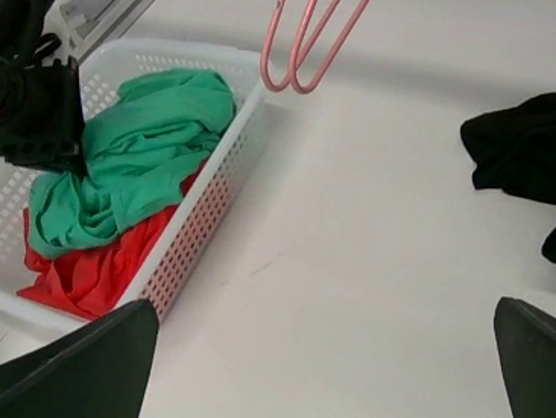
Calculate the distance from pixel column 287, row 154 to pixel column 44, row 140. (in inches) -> ~10.5 inches
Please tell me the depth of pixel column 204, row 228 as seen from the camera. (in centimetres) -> ~60.7 centimetres
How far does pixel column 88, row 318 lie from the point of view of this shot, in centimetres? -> ~55.6 centimetres
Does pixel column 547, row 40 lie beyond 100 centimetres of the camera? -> nope
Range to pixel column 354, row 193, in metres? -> ~0.634 metres
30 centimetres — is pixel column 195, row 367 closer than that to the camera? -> nope
